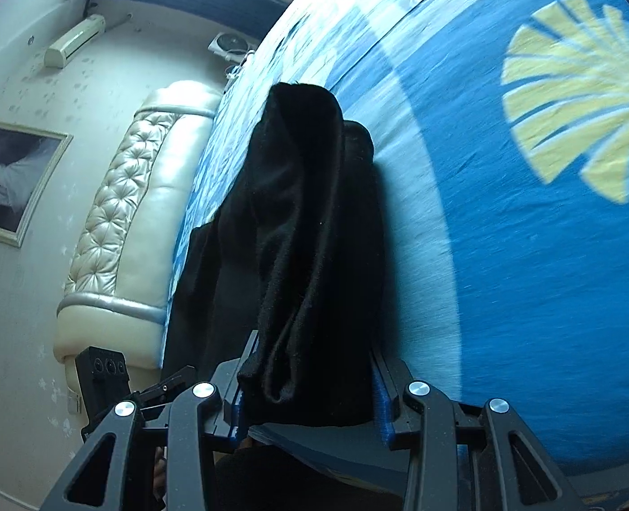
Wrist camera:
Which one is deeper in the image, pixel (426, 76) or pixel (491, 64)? Pixel (426, 76)
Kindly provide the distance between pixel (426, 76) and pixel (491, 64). 4.8 centimetres
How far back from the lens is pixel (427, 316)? 10.8 centimetres
